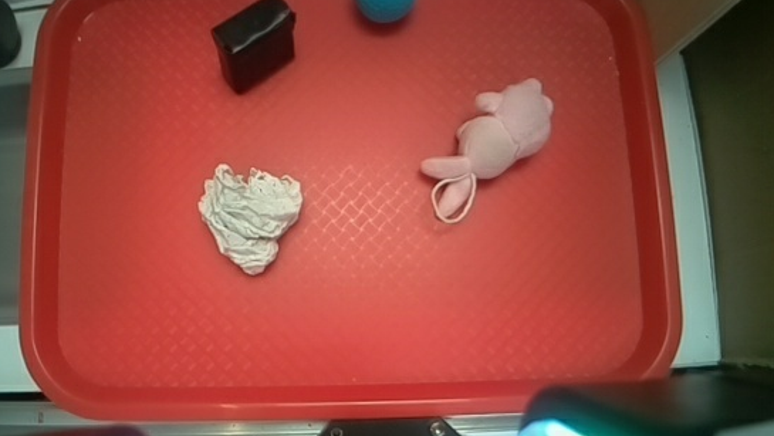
Point to the black box, then give the depth in millimeters. If it isn't there, say "n/a".
Answer: (253, 40), 265 mm
